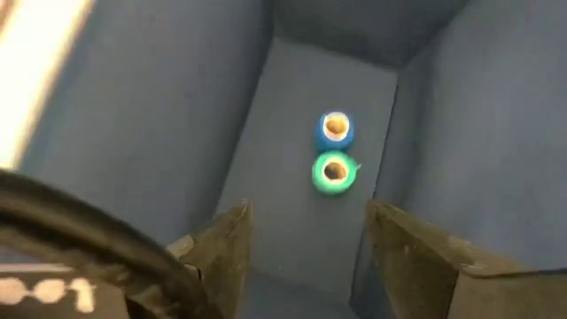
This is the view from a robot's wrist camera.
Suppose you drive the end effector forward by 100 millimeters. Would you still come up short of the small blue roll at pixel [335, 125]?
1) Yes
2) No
1) Yes
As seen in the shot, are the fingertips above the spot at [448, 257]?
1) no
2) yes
2) yes
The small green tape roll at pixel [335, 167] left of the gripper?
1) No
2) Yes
1) No
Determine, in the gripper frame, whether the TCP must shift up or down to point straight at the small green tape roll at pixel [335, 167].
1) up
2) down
2) down
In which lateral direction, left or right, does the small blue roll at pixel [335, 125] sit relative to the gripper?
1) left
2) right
2) right
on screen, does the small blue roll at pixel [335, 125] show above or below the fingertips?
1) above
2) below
1) above
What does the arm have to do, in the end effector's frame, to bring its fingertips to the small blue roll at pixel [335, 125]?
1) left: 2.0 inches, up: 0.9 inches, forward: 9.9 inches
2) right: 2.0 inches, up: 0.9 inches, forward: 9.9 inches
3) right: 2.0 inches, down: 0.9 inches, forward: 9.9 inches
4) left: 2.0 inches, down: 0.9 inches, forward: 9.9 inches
3) right: 2.0 inches, down: 0.9 inches, forward: 9.9 inches
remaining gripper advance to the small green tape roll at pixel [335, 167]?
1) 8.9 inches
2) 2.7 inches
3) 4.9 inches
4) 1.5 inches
1) 8.9 inches
